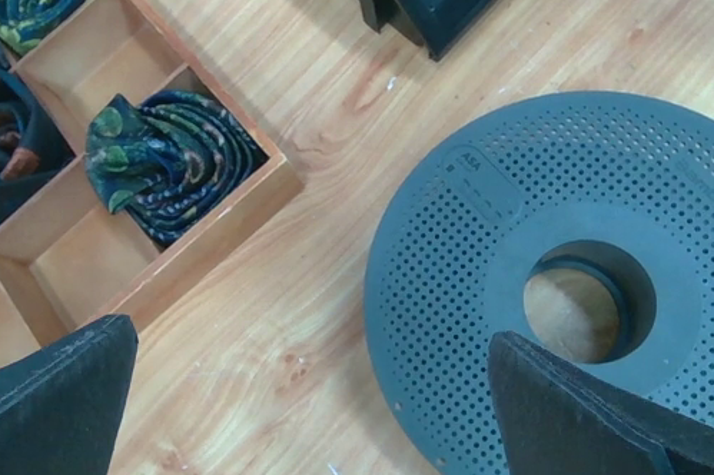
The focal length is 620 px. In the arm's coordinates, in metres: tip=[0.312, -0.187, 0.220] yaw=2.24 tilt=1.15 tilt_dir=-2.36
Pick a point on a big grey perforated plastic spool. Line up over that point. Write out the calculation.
Big grey perforated plastic spool: pixel (603, 182)
Going straight down, the gripper lands at: (385, 382)
Offset right in the image ≈ 0.100 m
Offset up in the image ≈ 0.091 m
Image right, in the arm's axes = (cos(yaw), sin(yaw)) = (cos(2.24), sin(2.24)) = (-0.620, 0.784)
Image up, in the arm's axes = (-sin(yaw), cos(yaw)) = (-0.784, -0.620)
Move = offset right × image right + offset up × image up = 0.100 × (-0.620, 0.784) + 0.091 × (-0.784, -0.620) = (-0.133, 0.022) m
Goal = tip + move = (0.312, -0.187) + (-0.133, 0.022) = (0.179, -0.165) m
Length of the move = √((-0.133)² + 0.022²) = 0.135 m
Lined up before the move (within 0.02 m)? 0.135 ≥ 0.02, so no
